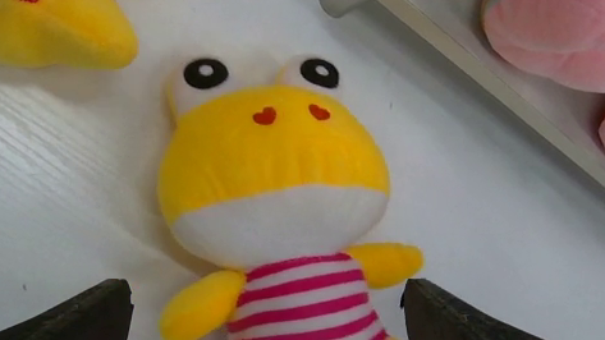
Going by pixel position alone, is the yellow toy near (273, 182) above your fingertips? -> Yes.
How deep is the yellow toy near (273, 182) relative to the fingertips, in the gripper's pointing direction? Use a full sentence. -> The approach-axis offset between the TCP and the yellow toy near (273, 182) is 7.7 cm.
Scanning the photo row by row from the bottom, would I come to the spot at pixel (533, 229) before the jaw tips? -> No.
